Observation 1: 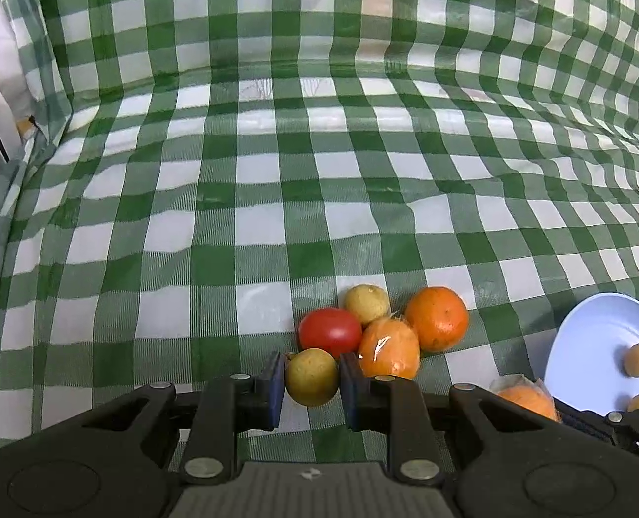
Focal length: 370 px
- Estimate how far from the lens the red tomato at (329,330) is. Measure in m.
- roughly 0.186 meters
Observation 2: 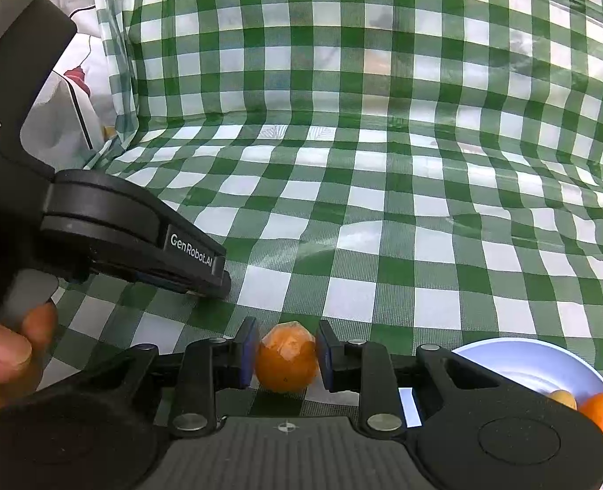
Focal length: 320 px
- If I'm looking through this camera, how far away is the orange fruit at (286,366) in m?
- roughly 0.127 meters
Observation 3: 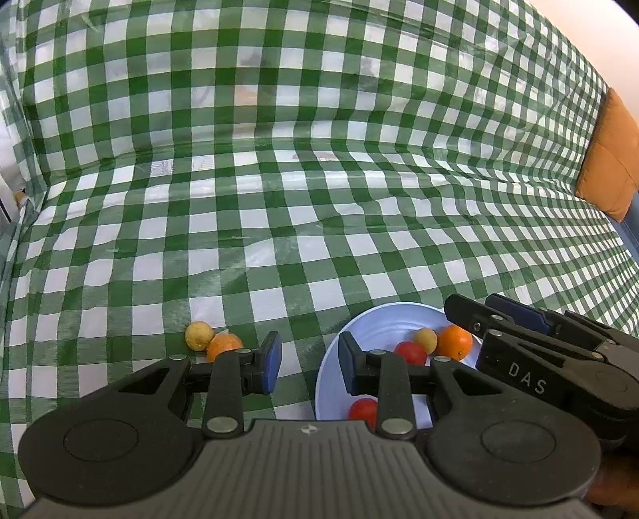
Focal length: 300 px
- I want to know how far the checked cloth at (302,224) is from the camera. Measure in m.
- roughly 0.352 meters
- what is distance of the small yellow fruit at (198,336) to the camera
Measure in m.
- roughly 0.239 meters
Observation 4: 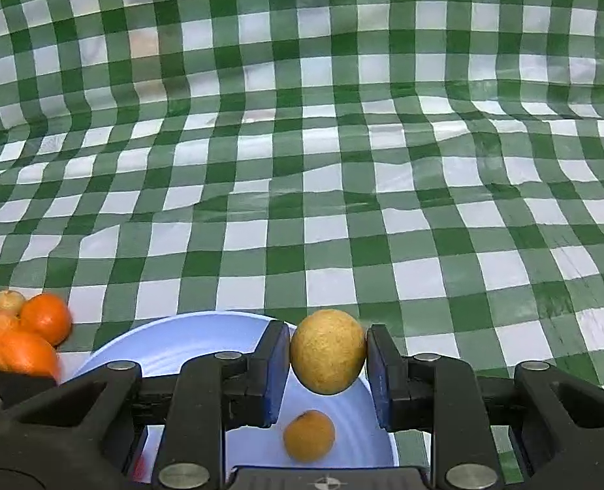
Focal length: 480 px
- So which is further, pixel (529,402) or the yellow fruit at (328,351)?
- the yellow fruit at (328,351)
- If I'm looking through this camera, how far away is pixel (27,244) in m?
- roughly 0.381 meters
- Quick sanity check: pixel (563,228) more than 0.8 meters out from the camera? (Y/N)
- N
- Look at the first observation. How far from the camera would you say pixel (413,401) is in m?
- roughly 0.086 meters
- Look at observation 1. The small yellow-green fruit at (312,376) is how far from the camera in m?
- roughly 0.133 meters
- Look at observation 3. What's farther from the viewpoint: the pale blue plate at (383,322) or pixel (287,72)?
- pixel (287,72)
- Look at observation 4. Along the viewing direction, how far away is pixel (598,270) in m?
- roughly 0.308 meters
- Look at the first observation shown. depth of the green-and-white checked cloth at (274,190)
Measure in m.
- roughly 0.256 meters
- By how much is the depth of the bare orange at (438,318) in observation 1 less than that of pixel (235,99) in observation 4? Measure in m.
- 0.313 meters
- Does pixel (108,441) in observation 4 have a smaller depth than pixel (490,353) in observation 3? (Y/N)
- Y
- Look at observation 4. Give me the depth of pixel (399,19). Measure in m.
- roughly 0.458 meters
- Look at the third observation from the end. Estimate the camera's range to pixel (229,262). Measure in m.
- roughly 0.244 meters
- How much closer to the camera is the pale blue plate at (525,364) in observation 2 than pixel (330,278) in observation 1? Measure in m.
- 0.066 meters
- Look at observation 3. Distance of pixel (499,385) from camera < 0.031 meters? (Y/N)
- N
